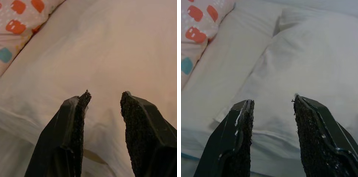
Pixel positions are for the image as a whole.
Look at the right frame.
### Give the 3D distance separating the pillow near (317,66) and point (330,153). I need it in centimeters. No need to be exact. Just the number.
30

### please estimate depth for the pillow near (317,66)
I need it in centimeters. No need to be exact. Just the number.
35

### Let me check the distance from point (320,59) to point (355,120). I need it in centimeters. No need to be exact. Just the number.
15

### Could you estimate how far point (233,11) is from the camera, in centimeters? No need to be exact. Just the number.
80

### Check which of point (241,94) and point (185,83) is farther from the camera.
point (185,83)

